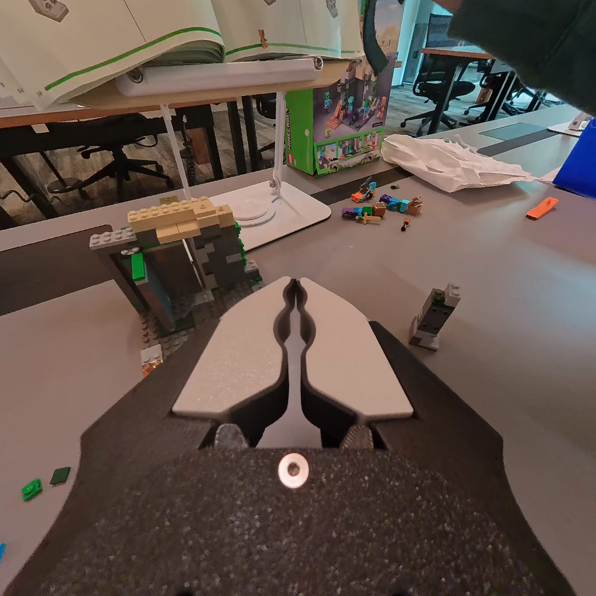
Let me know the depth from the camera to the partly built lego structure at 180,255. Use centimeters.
22.9 cm
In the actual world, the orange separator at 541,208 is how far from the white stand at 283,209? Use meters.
0.401 m
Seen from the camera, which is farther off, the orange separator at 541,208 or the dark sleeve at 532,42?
The orange separator
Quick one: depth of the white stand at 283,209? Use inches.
15.5 in
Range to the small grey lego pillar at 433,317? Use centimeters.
19.9 cm
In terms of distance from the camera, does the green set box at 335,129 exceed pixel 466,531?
Yes
